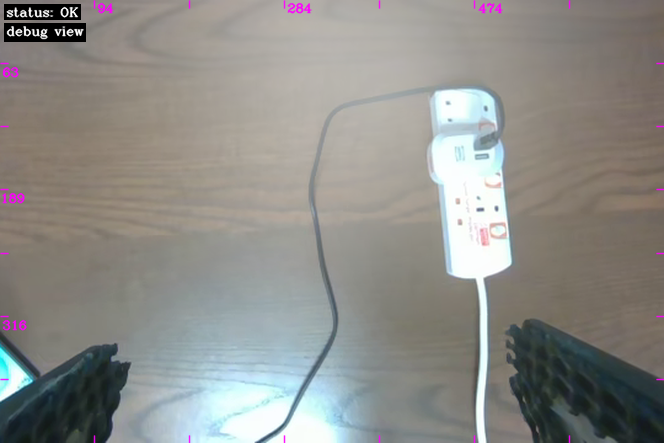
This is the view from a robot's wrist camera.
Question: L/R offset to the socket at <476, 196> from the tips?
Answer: 18.5 cm to the right.

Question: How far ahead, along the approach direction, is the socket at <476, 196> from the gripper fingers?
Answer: 32.5 cm.

